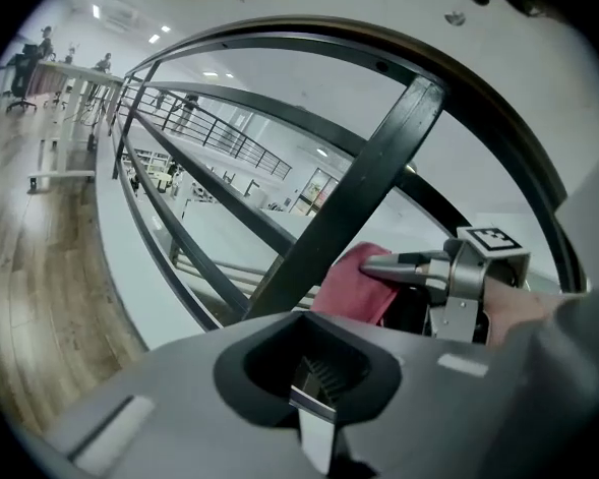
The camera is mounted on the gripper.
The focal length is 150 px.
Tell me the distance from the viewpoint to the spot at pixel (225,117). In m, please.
4.915 m
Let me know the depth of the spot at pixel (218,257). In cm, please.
223.1 cm
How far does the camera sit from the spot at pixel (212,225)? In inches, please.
87.3 in
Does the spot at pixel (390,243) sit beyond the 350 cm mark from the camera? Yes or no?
No
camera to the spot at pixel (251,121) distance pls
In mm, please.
4803 mm
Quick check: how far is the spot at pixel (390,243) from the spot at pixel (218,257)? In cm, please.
234.8 cm
